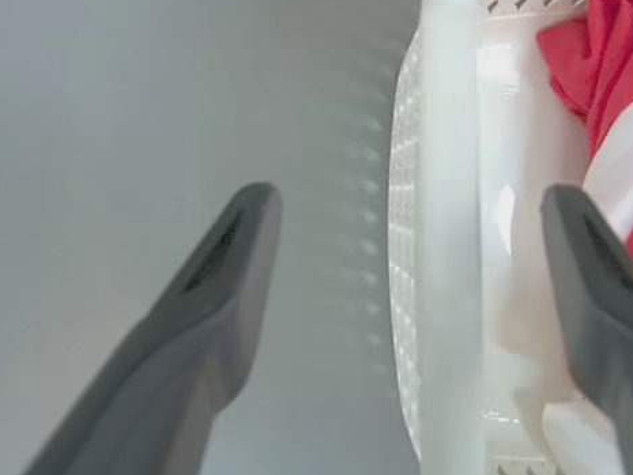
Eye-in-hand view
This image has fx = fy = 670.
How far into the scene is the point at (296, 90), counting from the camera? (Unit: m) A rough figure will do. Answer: 0.27 m.
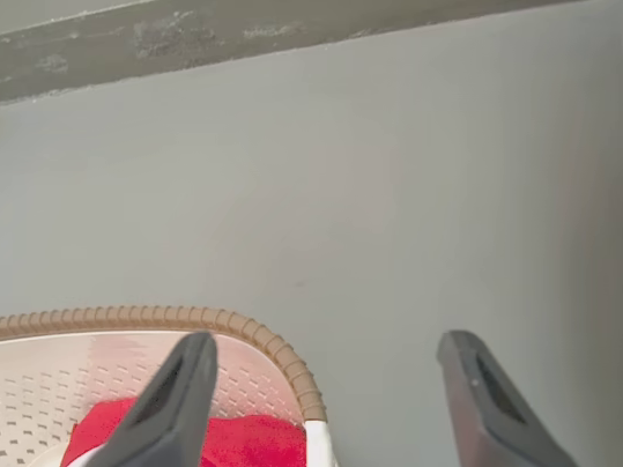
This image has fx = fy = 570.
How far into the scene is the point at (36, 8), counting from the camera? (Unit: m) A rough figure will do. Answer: 0.57 m.
